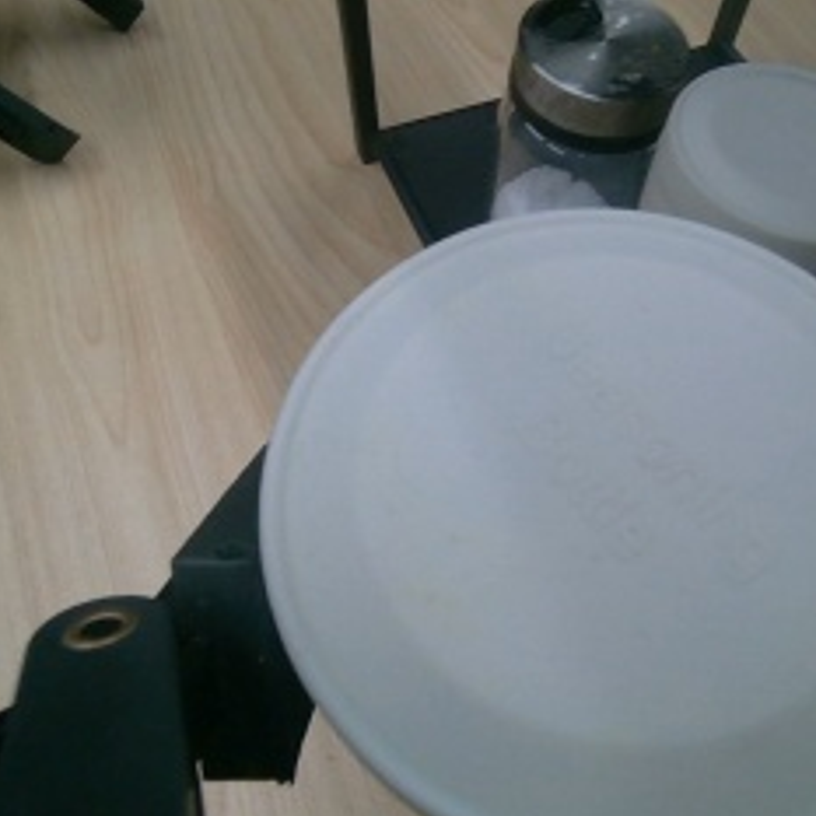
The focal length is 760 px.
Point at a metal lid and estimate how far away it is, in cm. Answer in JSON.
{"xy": [597, 75], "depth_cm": 22.0}
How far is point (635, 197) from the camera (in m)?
0.255
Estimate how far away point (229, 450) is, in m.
0.280
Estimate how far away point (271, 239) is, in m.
0.327
